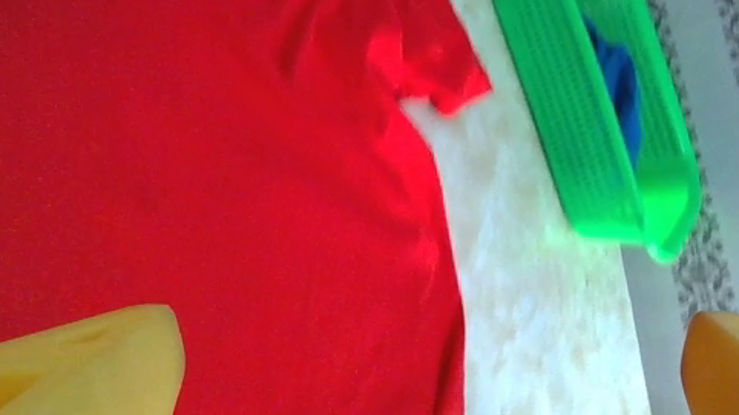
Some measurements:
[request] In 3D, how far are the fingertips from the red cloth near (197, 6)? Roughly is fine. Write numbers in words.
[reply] thirty-one centimetres
